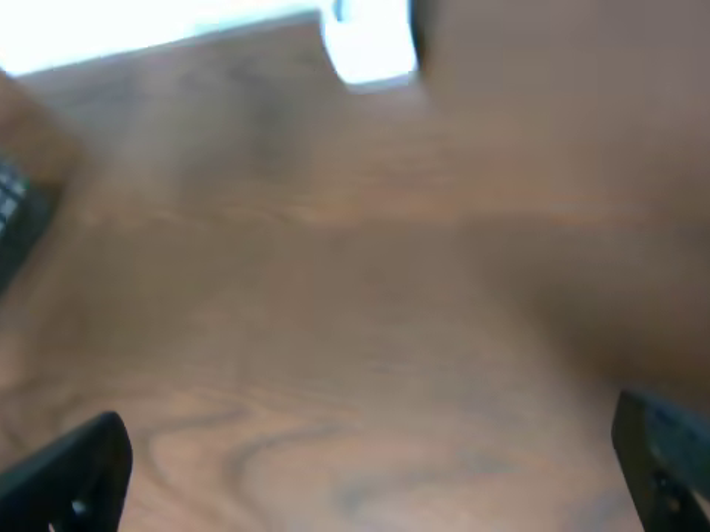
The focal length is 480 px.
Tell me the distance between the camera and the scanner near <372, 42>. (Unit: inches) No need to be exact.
19
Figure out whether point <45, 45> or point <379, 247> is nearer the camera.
point <379, 247>
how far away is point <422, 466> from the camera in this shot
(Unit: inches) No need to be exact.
12
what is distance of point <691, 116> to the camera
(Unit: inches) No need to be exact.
14
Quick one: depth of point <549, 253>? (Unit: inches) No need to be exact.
14
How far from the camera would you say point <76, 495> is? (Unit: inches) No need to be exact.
3
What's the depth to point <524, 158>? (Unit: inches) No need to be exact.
16
